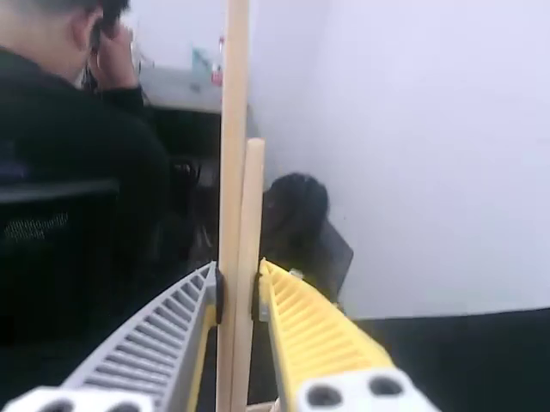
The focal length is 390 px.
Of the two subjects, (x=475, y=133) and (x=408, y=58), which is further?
(x=408, y=58)

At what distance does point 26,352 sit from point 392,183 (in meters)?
0.919

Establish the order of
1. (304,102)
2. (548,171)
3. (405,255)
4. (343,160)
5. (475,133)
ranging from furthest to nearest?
1. (304,102)
2. (343,160)
3. (405,255)
4. (475,133)
5. (548,171)

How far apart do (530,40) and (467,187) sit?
0.967 feet

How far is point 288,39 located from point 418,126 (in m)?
0.951

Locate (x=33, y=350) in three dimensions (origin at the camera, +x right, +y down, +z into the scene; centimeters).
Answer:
(-24.3, 15.7, 41.1)

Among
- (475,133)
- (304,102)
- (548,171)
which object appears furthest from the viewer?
(304,102)

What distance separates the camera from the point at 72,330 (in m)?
0.489

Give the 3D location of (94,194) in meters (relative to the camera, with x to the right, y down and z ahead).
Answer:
(-0.199, -0.007, 0.460)

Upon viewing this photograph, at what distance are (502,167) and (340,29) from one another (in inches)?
32.72

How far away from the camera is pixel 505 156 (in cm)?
74.7

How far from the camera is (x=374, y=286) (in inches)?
44.58

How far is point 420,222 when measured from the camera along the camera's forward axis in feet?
3.159

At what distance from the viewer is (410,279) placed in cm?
98.9

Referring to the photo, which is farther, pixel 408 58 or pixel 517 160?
pixel 408 58

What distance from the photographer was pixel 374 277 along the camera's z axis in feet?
3.725

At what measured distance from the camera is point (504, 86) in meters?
0.753

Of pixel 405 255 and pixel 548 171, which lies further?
pixel 405 255

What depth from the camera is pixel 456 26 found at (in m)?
0.869

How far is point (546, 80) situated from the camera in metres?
0.674

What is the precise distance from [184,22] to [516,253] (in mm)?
1700

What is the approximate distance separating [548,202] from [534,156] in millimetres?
86

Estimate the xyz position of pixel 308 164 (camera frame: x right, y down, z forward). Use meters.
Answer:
(0.178, -0.150, 1.607)
